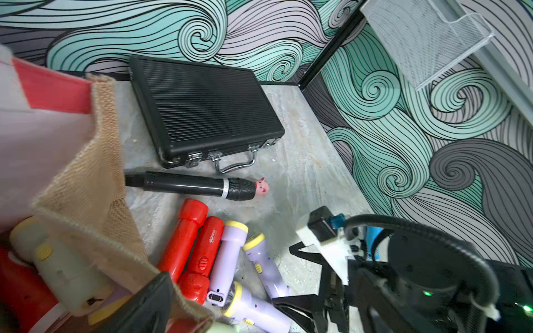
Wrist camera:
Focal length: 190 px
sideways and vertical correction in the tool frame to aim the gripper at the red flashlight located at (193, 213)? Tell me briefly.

Shift 11.5 centimeters left and 11.1 centimeters down.

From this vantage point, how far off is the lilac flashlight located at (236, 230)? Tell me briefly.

33.1 centimeters.

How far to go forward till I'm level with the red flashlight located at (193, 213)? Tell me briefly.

The red flashlight located at (193, 213): 18.3 centimeters.

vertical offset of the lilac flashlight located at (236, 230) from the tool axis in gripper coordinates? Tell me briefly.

Shift 15.2 centimeters down.

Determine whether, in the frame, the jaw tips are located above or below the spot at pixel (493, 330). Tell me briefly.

In the frame, the jaw tips are above the spot at pixel (493, 330).

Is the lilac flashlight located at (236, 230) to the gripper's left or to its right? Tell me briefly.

Left!

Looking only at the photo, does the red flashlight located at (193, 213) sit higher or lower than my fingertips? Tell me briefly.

In the photo, the red flashlight located at (193, 213) appears higher than the fingertips.

